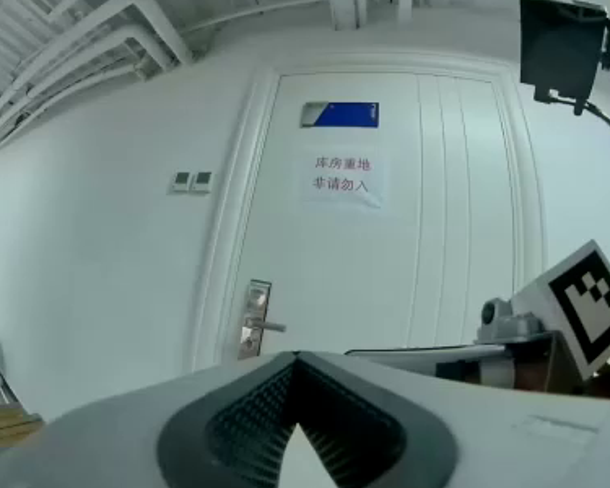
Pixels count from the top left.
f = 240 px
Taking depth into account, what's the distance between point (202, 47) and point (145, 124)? 0.526 meters
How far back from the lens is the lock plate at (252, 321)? 0.763 meters
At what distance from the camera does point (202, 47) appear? 1.040 meters
